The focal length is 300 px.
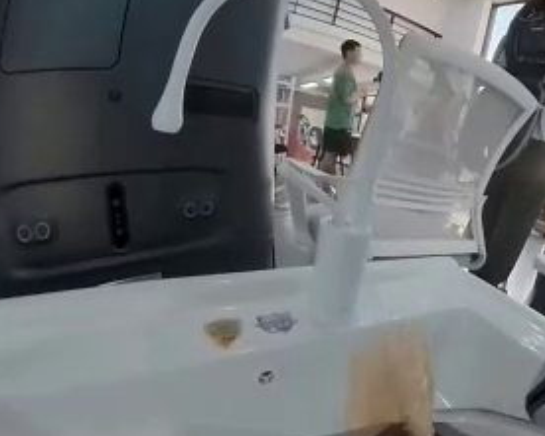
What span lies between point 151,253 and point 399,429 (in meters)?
0.47

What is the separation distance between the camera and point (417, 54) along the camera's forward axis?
50.5 cm

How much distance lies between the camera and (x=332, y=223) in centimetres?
30.1

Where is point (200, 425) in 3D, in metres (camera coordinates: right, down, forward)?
(-0.087, 0.194, 0.271)

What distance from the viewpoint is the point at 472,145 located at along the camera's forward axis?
644 millimetres

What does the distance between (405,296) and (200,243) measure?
33.8cm

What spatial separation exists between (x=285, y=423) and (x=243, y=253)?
314 millimetres

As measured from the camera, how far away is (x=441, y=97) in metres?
0.56

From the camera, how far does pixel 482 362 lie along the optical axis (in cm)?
29.2

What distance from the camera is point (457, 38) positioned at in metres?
5.22

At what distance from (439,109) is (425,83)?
2.95 inches

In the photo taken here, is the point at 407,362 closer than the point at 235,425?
Yes

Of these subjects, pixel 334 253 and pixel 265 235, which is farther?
pixel 265 235

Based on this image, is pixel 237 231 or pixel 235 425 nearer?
pixel 235 425

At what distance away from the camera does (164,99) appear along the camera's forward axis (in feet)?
1.00

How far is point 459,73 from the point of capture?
52.5 cm

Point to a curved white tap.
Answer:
[196, 28]

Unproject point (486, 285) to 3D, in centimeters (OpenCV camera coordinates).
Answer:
(32.8, 10.0, 37.3)
